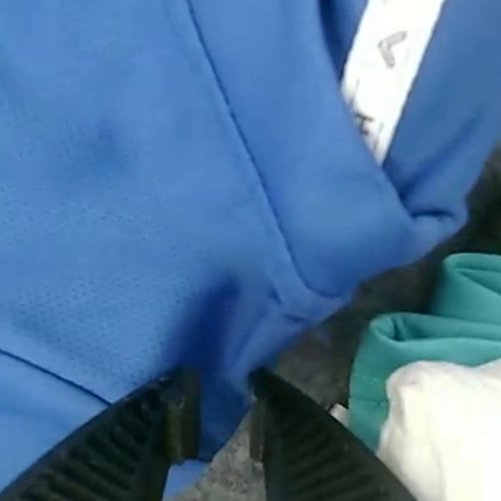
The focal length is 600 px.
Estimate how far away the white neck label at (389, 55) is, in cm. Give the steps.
Physical size ~ 1.3 cm
Edge pixels: (354, 42), (419, 66)
Size in the image = sqrt((419 - 354)**2 + (66 - 42)**2) = 69 px
Depth = focal length * physical size / size in the image = 600 * 1.3 / 69 = 11.3 cm
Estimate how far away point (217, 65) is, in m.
0.115
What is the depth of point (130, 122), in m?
0.120
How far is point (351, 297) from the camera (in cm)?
13.8
